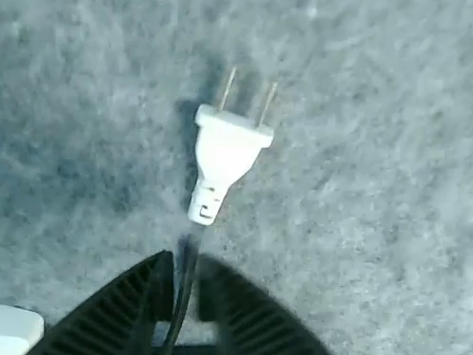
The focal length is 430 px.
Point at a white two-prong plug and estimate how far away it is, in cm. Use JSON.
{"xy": [230, 144], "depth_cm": 13.1}
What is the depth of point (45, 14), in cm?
12.9
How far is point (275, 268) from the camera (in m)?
0.156
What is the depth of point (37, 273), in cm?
16.1
